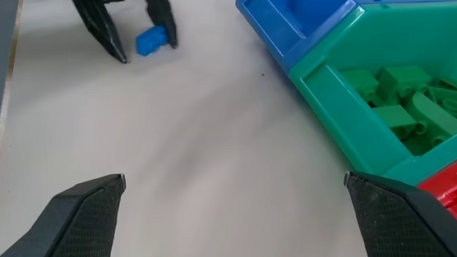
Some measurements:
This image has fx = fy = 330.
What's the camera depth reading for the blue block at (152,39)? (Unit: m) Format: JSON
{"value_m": 0.28}
